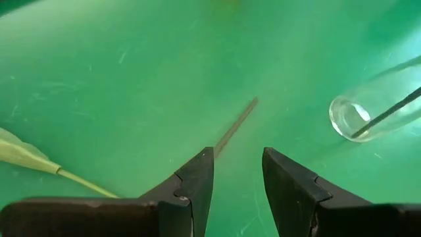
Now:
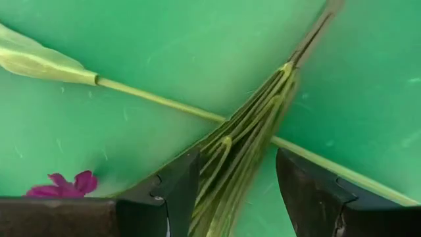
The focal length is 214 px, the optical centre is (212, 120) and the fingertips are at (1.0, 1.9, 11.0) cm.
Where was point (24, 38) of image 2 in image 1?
[7, 134]
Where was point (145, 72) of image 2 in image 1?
[95, 170]
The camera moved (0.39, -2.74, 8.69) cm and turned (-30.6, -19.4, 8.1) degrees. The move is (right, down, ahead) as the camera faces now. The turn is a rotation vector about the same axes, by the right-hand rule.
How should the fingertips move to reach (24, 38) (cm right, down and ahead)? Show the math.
Same point in image 1: (7, 134)
Lens distortion: small
Without the rotation = (7, 134) rotated by (30.6, 19.4, -8.1) degrees = (102, 43)
Disparity in x = 102 - 24 = 78 px
Pixels from centre = 102 - 212 = -110 px
Depth = (focal length * move right - pixels from centre * move ahead) / disparity = (214 * 0.39 - (-110) * 8.69) / 78 = (83.46 - (-955.9)) / 78 = 1039.36 / 78 = 13.3 cm
Right of the camera ≈ -11.8 cm
Down from the camera ≈ -5.2 cm
Offset = (right, down, depth) - fingertips = (-11.8, -5.2, 13.3) - (1.0, 1.9, 11.0) = (-12.8, -7.1, 2.3) cm
Between the fingers? no
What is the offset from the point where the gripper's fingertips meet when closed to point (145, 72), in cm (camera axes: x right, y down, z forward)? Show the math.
Same point in image 1: (95, 170)
Lens distortion: small
Without the rotation = (95, 170) rotated by (30.6, 19.4, -8.1) degrees = (177, 63)
Disparity in x = 177 - 145 = 32 px
Pixels from centre = 177 - 212 = -35 px
Depth = (focal length * move right - pixels from centre * move ahead) / disparity = (214 * 0.39 - (-35) * 8.69) / 32 = (83.46 - (-304.15)) / 32 = 387.61 / 32 = 12.1 cm
Right of the camera = (x - centre x) * depth / focal length = (145 - 212) * 12.1 / 214 = -3.8 cm
Down from the camera = (y - centre y) * depth / focal length = (72 - 120) * 12.1 / 214 = -2.7 cm
Offset = (right, down, depth) - fingertips = (-3.8, -2.7, 12.1) - (1.0, 1.9, 11.0) = (-4.8, -4.6, 1.1) cm
Between the fingers? no
